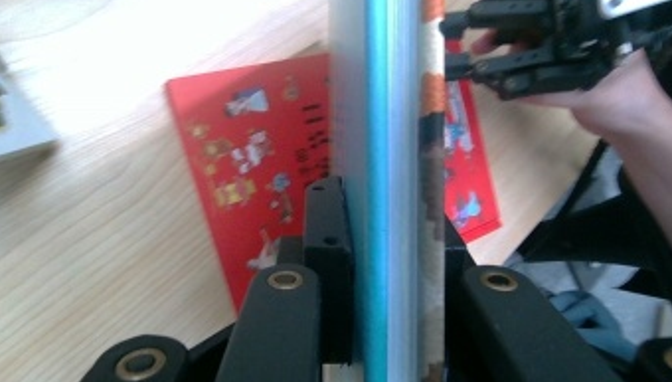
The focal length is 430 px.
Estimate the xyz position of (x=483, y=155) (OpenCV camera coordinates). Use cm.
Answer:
(12.9, -3.1, 38.2)

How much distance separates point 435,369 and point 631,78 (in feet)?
1.092

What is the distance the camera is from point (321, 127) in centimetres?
30.7

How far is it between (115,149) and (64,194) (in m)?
0.039

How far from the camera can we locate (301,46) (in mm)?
315

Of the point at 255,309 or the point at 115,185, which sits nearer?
the point at 255,309

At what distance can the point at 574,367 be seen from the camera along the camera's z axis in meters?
0.055

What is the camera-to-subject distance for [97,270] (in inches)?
9.71

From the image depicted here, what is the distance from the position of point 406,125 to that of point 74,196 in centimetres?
23.9

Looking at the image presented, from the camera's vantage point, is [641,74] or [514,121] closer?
[641,74]

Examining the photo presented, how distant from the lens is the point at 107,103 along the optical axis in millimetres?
253

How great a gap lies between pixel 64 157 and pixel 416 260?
244mm

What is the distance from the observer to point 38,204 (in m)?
0.234

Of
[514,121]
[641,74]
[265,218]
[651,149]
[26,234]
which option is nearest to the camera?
[26,234]

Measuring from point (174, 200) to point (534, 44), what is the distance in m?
0.266

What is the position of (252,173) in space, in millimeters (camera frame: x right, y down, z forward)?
(-55, -11, 282)

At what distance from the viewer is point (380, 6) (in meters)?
0.069

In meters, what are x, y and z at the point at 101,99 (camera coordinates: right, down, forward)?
(-0.139, -0.054, 0.251)

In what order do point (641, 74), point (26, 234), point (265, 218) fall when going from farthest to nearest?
point (641, 74)
point (265, 218)
point (26, 234)

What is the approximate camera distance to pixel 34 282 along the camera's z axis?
0.231m

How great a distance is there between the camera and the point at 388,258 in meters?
0.067

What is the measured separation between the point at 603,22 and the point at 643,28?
2.2 cm

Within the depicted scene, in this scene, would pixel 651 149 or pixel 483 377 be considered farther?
pixel 651 149
